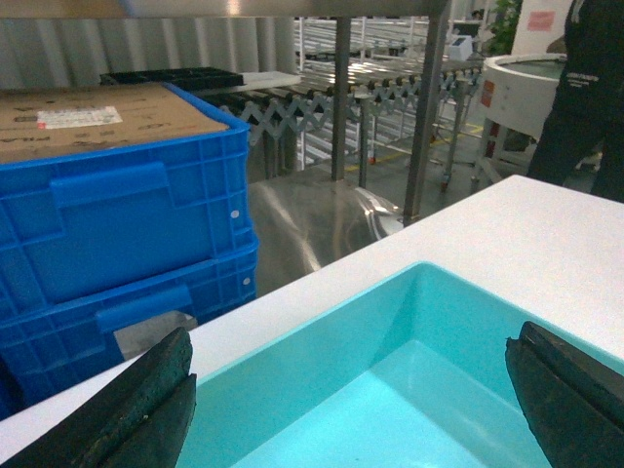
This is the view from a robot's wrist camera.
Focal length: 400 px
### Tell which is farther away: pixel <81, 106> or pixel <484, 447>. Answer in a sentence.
Pixel <81, 106> is further away.

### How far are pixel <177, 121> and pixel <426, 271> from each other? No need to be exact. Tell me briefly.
Roughly 38 centimetres in a straight line.

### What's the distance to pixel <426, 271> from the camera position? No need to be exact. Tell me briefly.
40 centimetres or so.

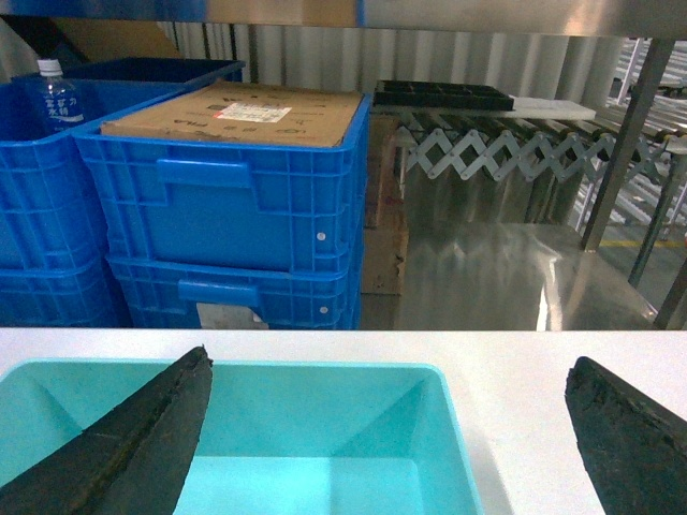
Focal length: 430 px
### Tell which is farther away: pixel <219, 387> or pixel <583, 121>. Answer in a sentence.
Pixel <583, 121> is further away.

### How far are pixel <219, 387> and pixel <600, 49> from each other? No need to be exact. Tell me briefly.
Roughly 215 centimetres in a straight line.

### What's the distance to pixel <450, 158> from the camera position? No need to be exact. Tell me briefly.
138 centimetres or so.

